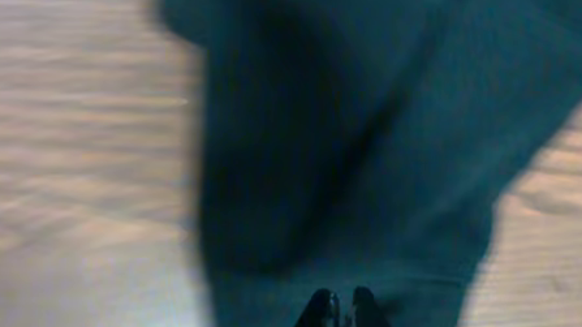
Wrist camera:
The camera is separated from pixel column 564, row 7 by 23 cm.
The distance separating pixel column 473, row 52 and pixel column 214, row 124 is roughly 14 cm.
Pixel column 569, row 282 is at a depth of 20 cm.
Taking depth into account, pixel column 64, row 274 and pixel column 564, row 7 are 30 cm apart.
